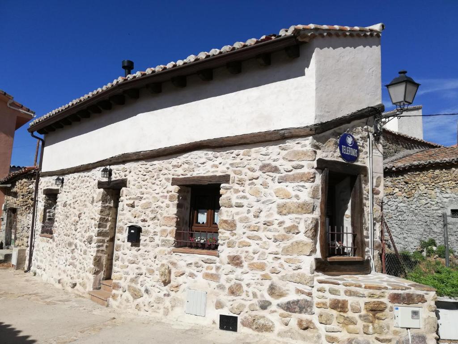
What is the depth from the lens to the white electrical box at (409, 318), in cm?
433.2
